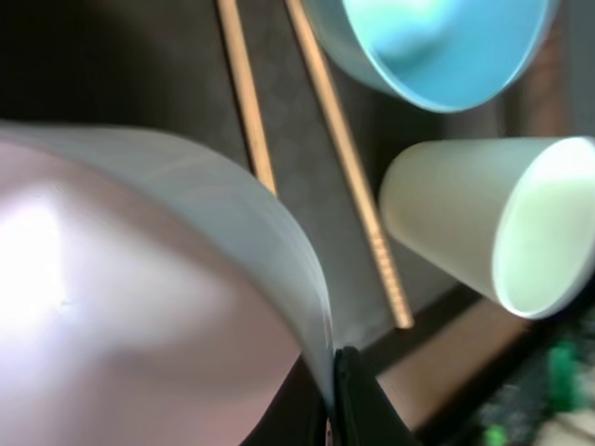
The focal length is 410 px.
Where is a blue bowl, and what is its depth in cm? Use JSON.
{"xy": [440, 51], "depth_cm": 20.1}
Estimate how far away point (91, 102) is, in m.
0.142
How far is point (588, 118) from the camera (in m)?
0.281
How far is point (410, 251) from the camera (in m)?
0.244
